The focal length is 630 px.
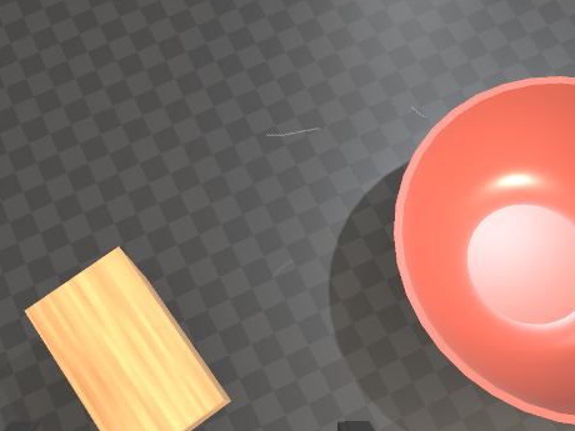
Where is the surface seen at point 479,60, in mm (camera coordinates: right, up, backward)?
(93, 75, -318)

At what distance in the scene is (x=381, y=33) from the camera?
0.32m

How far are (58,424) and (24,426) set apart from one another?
0.14m

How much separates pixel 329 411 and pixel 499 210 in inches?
4.65

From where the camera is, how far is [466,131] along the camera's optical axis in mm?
272

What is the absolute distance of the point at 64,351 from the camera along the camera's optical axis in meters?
0.21

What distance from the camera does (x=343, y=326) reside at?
27.7 cm

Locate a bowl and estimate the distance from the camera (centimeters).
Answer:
[553,247], 28.8 centimeters

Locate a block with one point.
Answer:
[126,359]

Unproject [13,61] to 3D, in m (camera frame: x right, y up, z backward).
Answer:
(-0.137, 0.077, -0.307)

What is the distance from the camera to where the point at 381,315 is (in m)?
0.28

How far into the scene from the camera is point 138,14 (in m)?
0.32

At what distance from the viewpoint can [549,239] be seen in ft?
0.95

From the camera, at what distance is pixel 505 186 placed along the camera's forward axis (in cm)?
29.4
